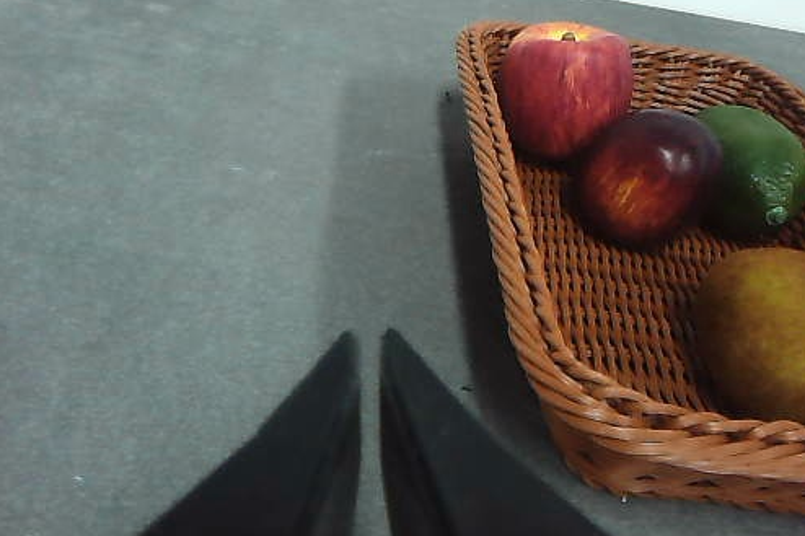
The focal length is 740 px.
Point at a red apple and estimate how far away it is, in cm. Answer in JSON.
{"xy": [566, 72], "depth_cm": 36.5}
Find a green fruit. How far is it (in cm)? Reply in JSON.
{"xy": [761, 191], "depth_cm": 33.9}
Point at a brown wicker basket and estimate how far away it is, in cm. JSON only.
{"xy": [603, 336], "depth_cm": 29.3}
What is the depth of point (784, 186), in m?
0.34
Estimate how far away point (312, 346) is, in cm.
27.7
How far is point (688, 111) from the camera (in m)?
0.44
